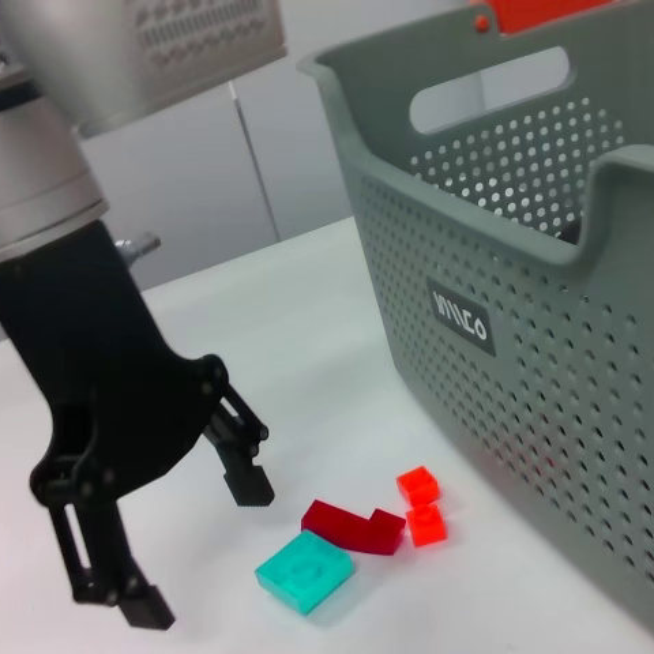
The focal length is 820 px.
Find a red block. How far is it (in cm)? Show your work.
Position in the image: (417, 484)
Edge pixels: (402, 495), (435, 479)
Span in the image = √((435 − 402)² + (495 − 479)²) = 37 px
Actual span ≈ 1.8 cm
Distance from the camera = focal length × actual span ÷ span in the image = 820 × 1.8 ÷ 37 = 39.9 cm
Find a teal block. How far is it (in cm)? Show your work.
Position in the image: (308, 568)
Edge pixels: (276, 596), (334, 545)
Span in the image = √((334 − 276)² + (596 − 545)²) = 77 px
Actual span ≈ 3.3 cm
Distance from the camera = focal length × actual span ÷ span in the image = 820 × 3.3 ÷ 77 = 35.1 cm
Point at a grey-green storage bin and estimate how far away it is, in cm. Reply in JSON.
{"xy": [626, 375], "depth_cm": 25.0}
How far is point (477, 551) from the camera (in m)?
0.372
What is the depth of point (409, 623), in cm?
34.5
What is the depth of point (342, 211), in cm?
85.1
